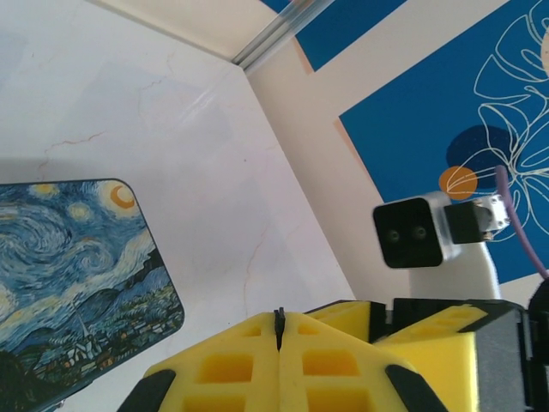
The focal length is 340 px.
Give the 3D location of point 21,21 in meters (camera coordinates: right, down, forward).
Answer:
(-0.270, -0.195, 0.356)

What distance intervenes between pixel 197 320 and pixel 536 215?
21.99 inches

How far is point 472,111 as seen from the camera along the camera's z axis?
23.00 inches

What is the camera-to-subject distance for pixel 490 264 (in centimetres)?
18.5

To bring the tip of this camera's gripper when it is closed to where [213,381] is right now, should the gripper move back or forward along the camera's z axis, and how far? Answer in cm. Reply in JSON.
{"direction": "back", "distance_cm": 2.9}

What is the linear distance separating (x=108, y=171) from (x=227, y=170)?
0.665 feet

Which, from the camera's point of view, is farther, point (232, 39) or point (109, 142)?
point (232, 39)

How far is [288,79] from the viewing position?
75.6cm

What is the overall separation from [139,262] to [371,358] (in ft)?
0.716

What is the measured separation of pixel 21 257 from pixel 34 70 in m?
0.247

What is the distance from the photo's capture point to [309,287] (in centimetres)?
55.6

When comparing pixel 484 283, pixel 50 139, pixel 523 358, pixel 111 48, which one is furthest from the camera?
pixel 111 48

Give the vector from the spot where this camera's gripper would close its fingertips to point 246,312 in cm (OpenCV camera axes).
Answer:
(-3.7, 9.8, 32.5)

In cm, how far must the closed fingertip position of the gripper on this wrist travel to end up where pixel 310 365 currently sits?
2.3

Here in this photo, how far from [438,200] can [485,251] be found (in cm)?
3.7

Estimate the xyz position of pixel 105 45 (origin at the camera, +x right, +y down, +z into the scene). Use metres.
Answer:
(-0.223, -0.210, 0.441)

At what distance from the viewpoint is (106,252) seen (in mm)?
232

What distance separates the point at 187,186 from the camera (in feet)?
1.444

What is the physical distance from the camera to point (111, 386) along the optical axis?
26.4cm

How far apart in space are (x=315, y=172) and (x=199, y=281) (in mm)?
429

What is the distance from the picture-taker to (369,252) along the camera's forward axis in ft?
2.284

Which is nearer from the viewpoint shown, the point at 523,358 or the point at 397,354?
the point at 397,354

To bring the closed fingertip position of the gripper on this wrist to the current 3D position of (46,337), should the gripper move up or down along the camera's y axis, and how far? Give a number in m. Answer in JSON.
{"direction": "down", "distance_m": 0.038}

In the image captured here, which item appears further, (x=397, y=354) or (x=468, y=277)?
(x=468, y=277)

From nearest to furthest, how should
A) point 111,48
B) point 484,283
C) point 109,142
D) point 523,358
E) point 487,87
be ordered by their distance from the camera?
point 523,358
point 484,283
point 109,142
point 111,48
point 487,87

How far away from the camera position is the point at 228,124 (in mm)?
597

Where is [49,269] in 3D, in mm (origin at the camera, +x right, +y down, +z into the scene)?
(-135, 38, 199)
